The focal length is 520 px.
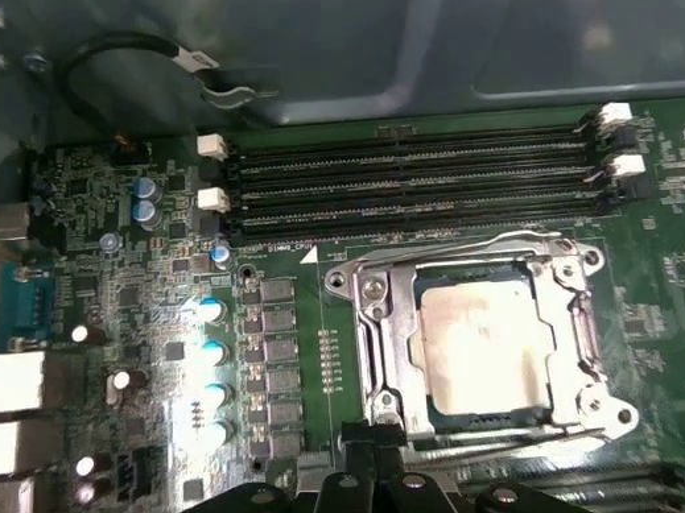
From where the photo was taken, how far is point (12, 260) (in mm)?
186

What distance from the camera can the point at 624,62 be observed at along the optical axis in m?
0.188

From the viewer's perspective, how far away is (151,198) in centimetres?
19.4

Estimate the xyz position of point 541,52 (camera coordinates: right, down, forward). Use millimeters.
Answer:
(68, -70, 177)

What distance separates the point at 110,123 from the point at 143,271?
2.20 inches

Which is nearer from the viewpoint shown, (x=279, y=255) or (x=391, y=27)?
(x=391, y=27)

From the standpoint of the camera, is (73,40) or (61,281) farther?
(61,281)

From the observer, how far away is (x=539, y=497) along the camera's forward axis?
107 millimetres

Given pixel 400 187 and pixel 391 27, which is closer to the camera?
pixel 391 27

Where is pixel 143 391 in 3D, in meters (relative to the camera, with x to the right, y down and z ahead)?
(-0.070, 0.047, 0.184)

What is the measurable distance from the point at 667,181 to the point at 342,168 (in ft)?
0.419

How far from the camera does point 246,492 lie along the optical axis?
0.110m

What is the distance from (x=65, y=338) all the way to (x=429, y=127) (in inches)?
6.23

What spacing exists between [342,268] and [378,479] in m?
0.087

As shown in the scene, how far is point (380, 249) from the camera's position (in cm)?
19.5

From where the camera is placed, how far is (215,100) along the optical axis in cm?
18.7

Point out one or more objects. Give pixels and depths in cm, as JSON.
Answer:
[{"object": "cpu", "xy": [481, 346], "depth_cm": 18.0}, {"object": "green motherboard", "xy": [119, 281], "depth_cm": 19.2}]

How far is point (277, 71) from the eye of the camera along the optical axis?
0.588ft
